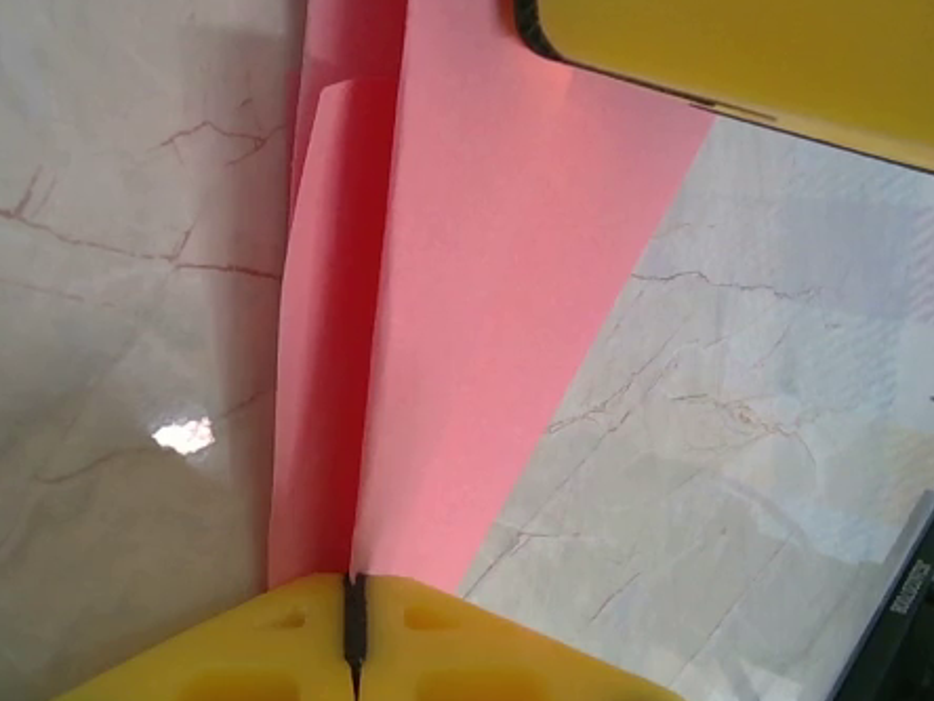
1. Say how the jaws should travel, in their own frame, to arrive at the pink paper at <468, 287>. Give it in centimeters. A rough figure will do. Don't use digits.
Right one centimetre, up three centimetres and forward three centimetres
